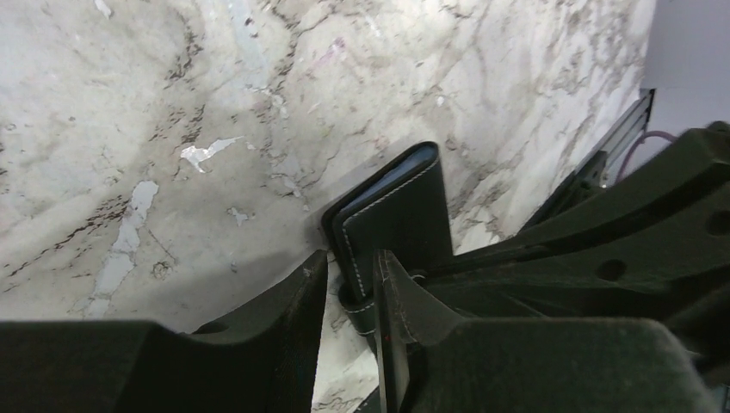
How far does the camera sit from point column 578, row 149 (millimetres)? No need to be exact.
402
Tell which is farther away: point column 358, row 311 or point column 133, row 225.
point column 358, row 311
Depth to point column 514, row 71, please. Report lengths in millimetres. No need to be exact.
255
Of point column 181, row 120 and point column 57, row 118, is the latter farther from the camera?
No
